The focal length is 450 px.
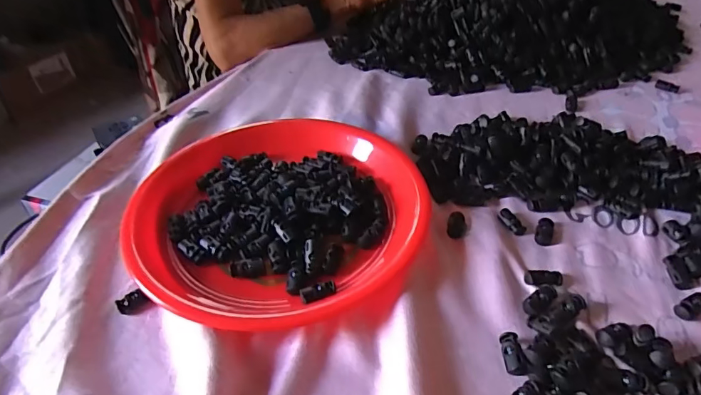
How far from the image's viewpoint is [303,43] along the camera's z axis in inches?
27.86

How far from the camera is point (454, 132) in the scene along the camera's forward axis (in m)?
0.509

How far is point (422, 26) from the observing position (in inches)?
25.29

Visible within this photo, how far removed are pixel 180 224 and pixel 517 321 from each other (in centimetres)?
28.9

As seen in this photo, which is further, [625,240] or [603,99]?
[603,99]

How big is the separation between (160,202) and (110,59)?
56.81 inches

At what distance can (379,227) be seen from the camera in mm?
395

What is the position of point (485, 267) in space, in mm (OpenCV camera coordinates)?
(109, 56, 363)

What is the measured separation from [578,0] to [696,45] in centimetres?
21.5

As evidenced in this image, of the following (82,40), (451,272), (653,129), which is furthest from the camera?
(82,40)

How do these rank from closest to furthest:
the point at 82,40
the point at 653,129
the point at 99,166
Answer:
the point at 99,166 → the point at 653,129 → the point at 82,40

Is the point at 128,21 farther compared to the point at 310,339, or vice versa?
the point at 128,21

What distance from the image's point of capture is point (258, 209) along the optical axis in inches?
15.91

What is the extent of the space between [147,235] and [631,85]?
0.604 metres

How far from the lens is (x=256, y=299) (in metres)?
0.345

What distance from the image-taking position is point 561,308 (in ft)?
1.081

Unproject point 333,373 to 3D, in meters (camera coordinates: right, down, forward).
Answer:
(-0.012, 0.119, 0.303)

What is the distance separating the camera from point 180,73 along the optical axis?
944 millimetres

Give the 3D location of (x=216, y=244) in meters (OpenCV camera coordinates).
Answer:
(-0.112, 0.040, 0.376)

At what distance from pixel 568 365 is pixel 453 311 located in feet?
0.268

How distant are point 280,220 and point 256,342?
0.103 m

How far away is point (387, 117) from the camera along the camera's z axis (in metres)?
0.537

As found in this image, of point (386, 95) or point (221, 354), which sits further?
point (386, 95)
